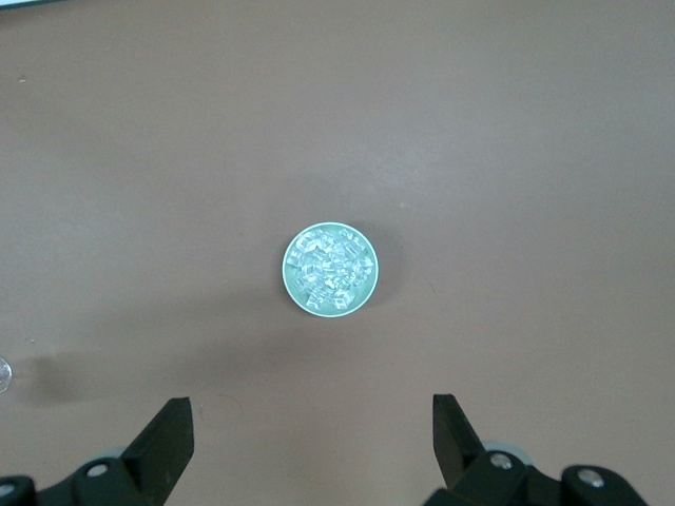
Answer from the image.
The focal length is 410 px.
What's the camera's distance to the green bowl at (362, 292)?

About 58.8 centimeters.

Not the length, the width: how wide is the green bowl at (362, 292)?

About 13.6 centimeters.

